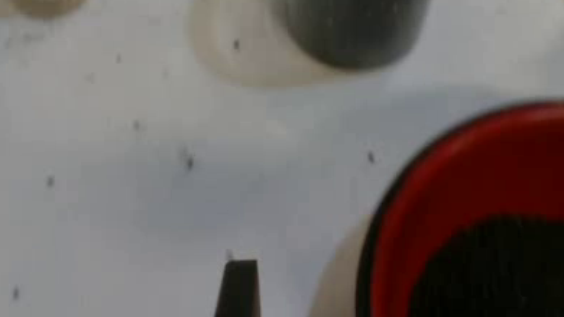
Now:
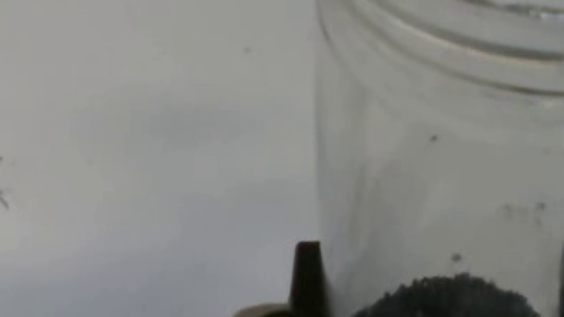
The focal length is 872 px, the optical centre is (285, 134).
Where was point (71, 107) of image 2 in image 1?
out of view
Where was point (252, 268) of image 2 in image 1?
out of view
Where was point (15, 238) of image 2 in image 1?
out of view
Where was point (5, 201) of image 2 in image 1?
out of view
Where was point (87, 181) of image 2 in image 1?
out of view
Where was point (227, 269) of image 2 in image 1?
out of view
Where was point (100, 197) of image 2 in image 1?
out of view
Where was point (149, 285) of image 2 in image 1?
out of view
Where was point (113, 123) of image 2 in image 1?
out of view
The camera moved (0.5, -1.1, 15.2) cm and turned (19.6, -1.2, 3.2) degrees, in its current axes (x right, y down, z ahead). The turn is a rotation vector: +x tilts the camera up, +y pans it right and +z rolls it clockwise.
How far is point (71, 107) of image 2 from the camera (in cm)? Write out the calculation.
Same point in image 1: out of view, so can't triangulate
Depth by eye ≈ 35.7 cm
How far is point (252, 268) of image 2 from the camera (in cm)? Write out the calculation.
Same point in image 1: out of view, so can't triangulate
Depth by eye ≈ 29.7 cm
